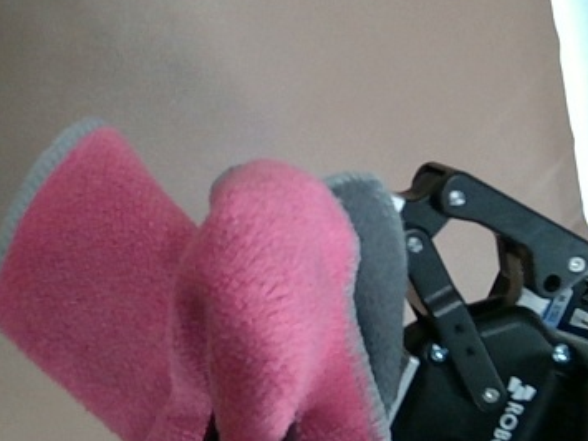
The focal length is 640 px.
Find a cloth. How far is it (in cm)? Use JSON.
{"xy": [183, 348], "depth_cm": 14.7}
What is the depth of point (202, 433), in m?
0.146
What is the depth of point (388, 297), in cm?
17.8
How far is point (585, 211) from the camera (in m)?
1.068
